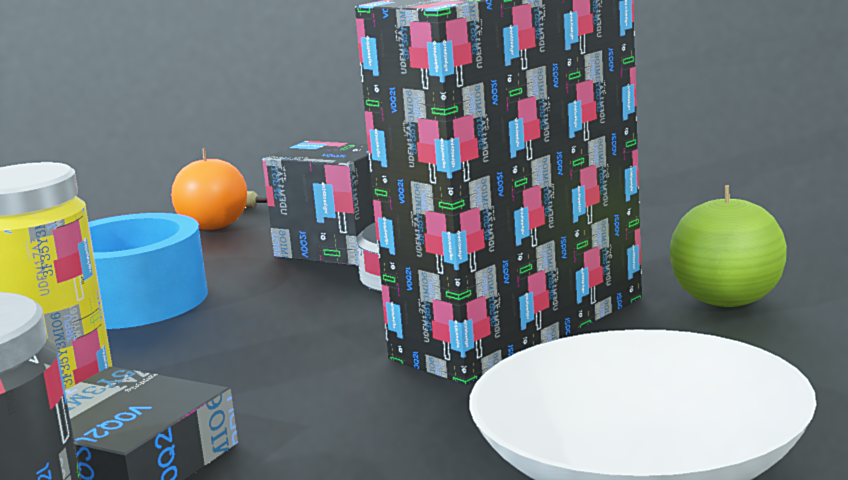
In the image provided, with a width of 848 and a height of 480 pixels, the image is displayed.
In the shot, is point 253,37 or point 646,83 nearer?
point 646,83

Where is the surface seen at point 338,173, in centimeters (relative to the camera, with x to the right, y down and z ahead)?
(-6.0, -4.6, 87.7)

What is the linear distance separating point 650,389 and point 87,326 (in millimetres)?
293

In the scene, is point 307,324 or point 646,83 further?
point 646,83

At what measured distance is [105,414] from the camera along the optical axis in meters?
0.608

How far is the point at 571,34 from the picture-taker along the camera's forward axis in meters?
0.698

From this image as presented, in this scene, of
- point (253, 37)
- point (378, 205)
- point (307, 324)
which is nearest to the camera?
point (378, 205)

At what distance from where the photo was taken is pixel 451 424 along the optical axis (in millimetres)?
639

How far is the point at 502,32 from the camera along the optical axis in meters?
0.658

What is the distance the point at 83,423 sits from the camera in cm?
60.0

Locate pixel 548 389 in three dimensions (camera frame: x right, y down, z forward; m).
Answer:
(0.062, 0.075, 0.627)

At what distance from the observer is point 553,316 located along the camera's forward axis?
0.728 metres

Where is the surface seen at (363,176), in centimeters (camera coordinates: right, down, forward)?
(-4.3, -4.5, 88.8)

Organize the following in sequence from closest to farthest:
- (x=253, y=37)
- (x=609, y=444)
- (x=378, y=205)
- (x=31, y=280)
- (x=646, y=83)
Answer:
(x=609, y=444)
(x=31, y=280)
(x=378, y=205)
(x=646, y=83)
(x=253, y=37)

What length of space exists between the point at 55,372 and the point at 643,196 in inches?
23.55

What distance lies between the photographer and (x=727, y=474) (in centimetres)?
50.7

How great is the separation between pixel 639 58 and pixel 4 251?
111.7 centimetres

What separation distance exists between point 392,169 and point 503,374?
13.4cm

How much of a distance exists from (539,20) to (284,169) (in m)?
0.284

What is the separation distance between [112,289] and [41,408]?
309mm

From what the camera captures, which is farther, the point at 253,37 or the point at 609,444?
the point at 253,37

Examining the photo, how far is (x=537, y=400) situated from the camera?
0.620 metres

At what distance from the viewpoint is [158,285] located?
2.667 ft
